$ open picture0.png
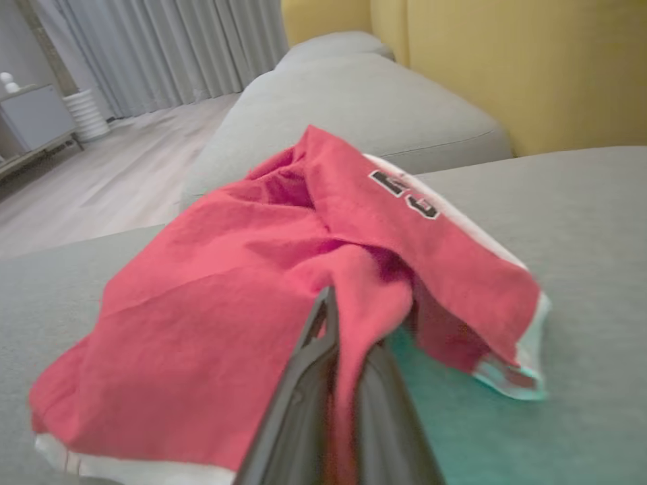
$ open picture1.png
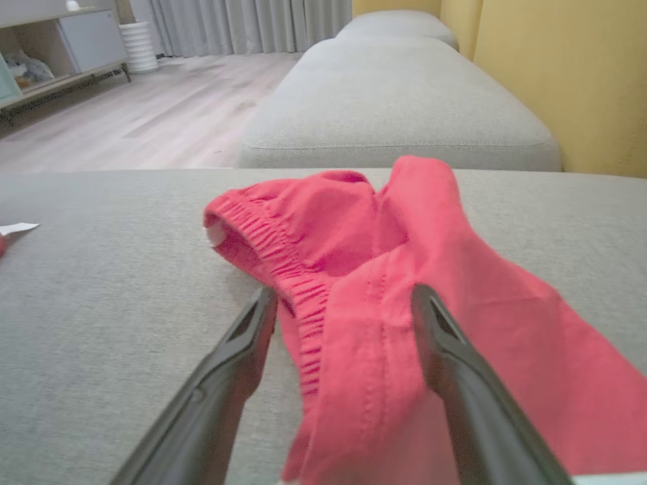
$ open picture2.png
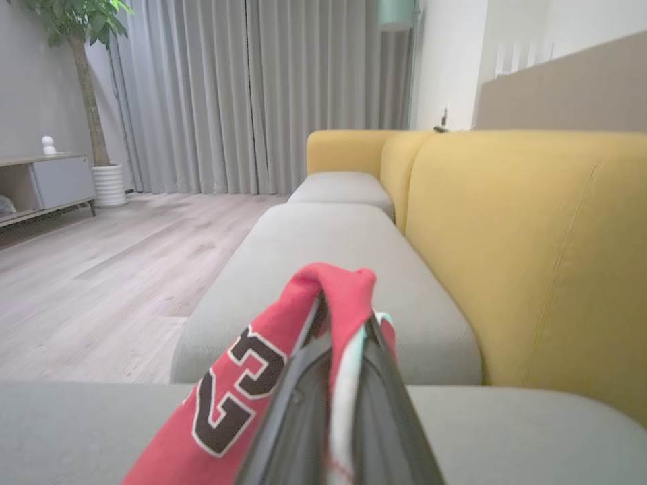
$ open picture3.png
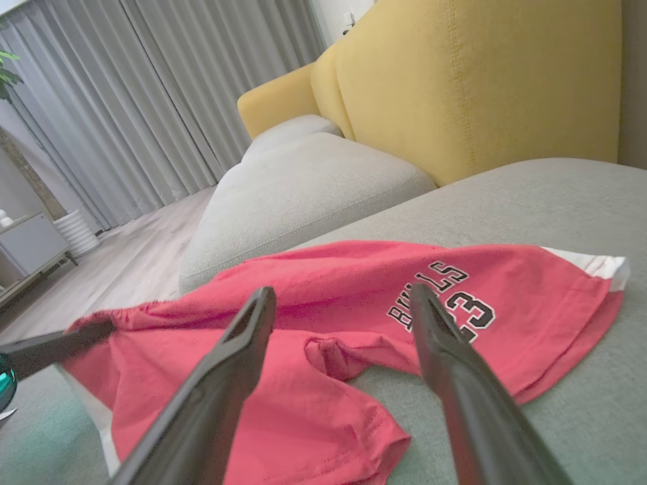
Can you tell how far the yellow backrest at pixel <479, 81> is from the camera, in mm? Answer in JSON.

{"answer_mm": 520}

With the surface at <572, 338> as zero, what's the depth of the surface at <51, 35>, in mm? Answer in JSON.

{"answer_mm": 2895}

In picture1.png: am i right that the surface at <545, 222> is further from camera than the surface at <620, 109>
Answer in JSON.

{"answer": false}

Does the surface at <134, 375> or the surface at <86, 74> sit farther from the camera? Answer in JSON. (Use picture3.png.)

{"answer": "surface at <86, 74>"}

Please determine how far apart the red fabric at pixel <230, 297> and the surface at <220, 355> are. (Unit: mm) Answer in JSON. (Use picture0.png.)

{"answer_mm": 20}

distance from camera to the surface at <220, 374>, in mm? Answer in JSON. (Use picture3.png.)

{"answer_mm": 75}

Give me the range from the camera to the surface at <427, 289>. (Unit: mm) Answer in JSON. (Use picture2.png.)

{"answer_mm": 724}

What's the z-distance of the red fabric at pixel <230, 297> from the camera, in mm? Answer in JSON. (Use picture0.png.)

{"answer_mm": 116}

